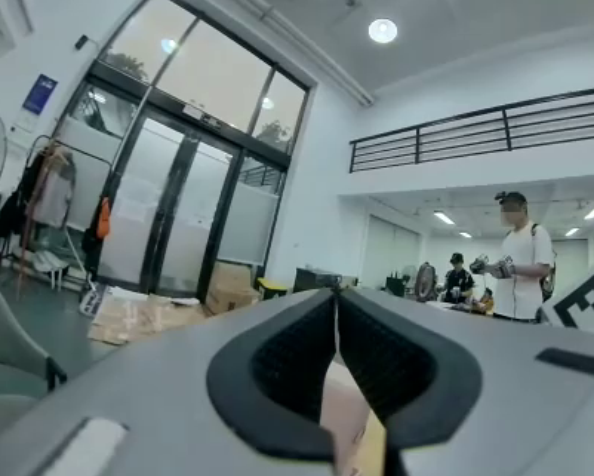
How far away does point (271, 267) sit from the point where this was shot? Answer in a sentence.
Its depth is about 3.56 meters.

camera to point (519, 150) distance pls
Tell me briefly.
About 1.83 meters.

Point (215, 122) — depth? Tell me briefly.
Roughly 2.85 meters from the viewpoint.

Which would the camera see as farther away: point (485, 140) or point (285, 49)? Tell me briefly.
Looks like point (285, 49).

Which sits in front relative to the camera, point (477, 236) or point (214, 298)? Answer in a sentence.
That would be point (214, 298).

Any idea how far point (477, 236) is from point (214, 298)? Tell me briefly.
About 6.58 meters.

